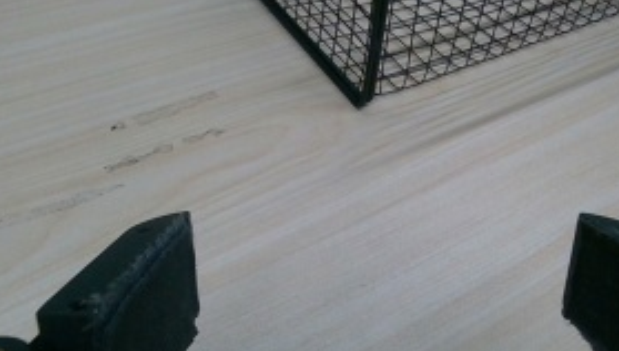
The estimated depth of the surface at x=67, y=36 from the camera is 28 centimetres.
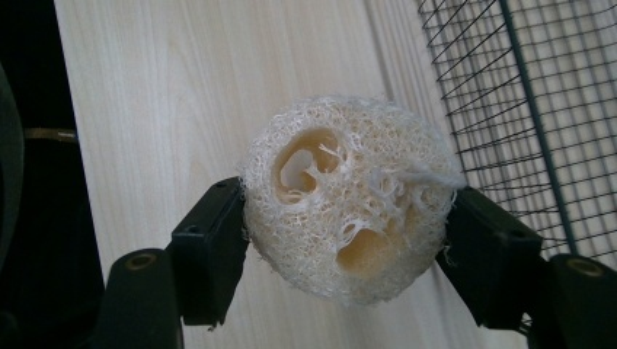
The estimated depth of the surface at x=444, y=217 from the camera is 8 centimetres.
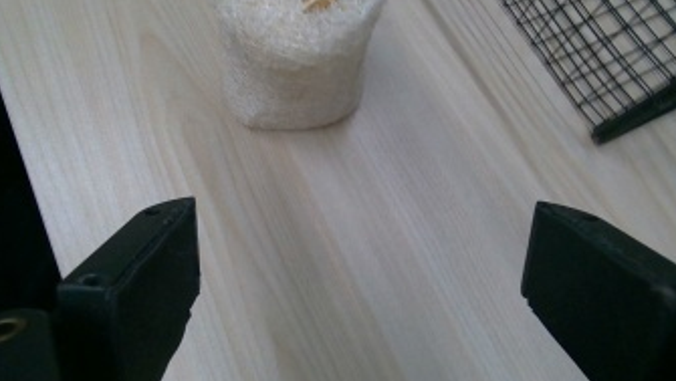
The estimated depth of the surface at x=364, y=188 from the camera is 20 centimetres.
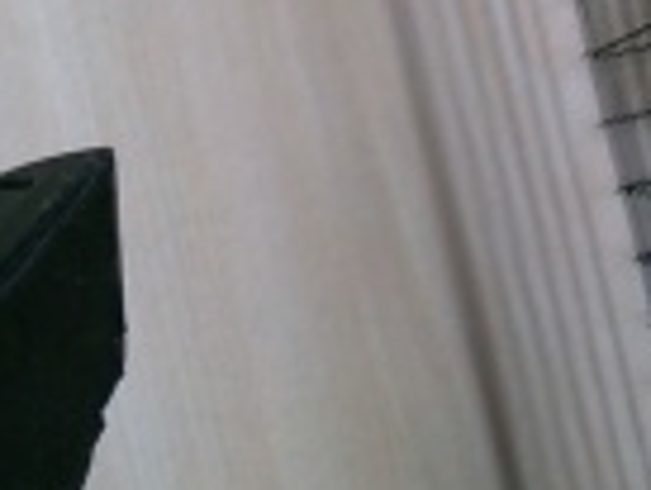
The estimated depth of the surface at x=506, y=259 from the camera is 20 centimetres.
